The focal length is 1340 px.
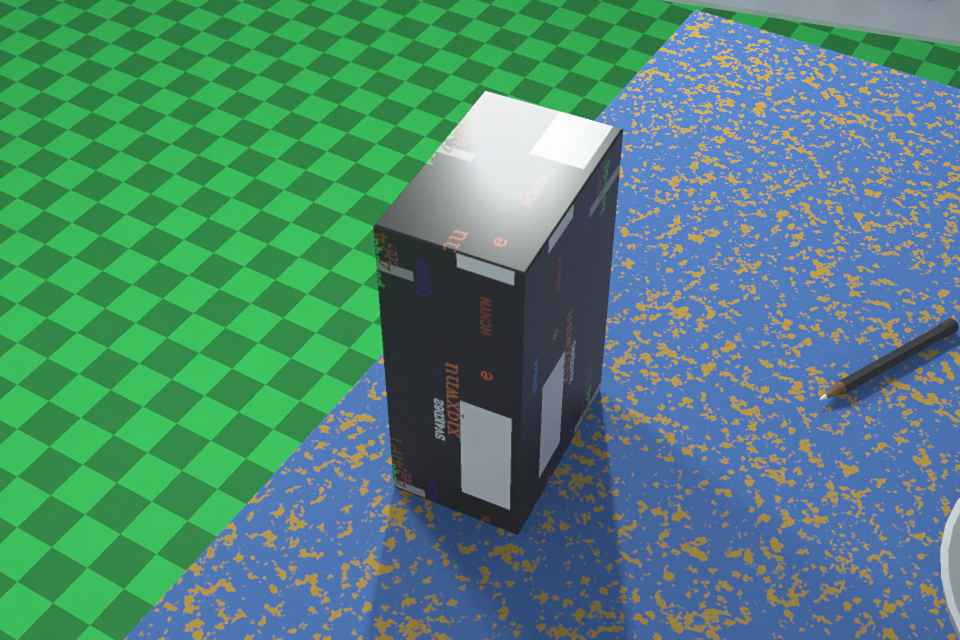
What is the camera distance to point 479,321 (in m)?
0.511

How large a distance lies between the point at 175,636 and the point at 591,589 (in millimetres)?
177

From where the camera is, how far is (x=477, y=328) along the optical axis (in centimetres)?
51.4

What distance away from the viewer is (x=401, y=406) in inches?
22.41

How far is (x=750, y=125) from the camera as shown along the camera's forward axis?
0.810 meters

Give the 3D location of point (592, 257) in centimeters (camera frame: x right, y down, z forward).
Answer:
(4.7, -2.6, 56.2)

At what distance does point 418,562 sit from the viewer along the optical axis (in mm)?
584

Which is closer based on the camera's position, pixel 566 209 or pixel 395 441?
pixel 566 209

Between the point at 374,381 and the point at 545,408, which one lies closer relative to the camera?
the point at 545,408

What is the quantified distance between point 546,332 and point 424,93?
4.608 ft

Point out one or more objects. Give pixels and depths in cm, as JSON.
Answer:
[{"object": "box", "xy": [497, 305], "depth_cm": 50.0}]

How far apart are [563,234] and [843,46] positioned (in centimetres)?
159.2

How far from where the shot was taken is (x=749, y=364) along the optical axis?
66.8cm

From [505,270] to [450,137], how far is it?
0.081 m

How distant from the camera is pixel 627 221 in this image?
747 millimetres

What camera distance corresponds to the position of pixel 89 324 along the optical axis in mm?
1567

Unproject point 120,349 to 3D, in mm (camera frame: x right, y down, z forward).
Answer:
(-414, 34, 1537)

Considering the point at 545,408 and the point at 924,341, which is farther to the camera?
the point at 924,341
